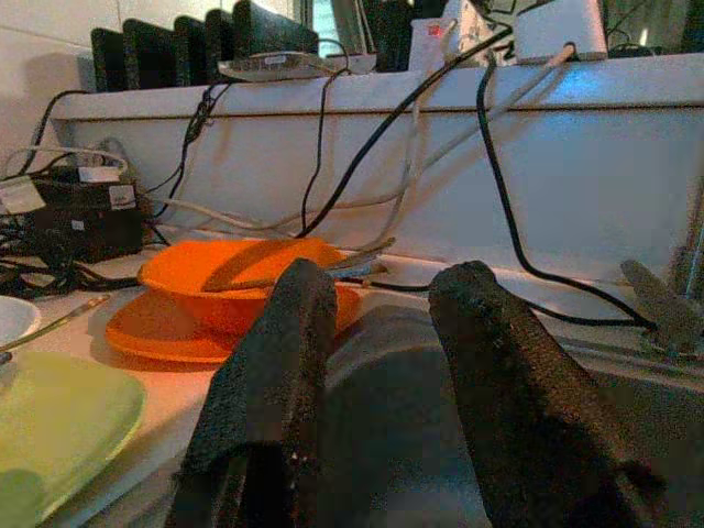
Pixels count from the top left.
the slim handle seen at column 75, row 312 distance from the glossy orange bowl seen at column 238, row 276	15.9 centimeters
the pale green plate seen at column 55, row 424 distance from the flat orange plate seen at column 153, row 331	13.5 centimeters
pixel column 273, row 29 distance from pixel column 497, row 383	65.2 centimeters
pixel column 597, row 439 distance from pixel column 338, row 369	29.3 centimeters
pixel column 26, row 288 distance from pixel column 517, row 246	49.6 centimeters
